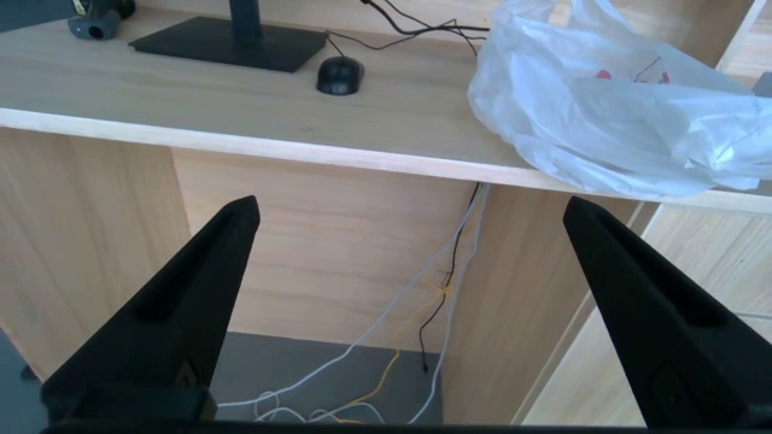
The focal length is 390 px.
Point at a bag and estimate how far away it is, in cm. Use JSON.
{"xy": [615, 97], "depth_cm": 26.2}
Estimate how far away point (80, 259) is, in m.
0.70
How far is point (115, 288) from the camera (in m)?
0.80
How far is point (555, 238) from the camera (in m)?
0.55
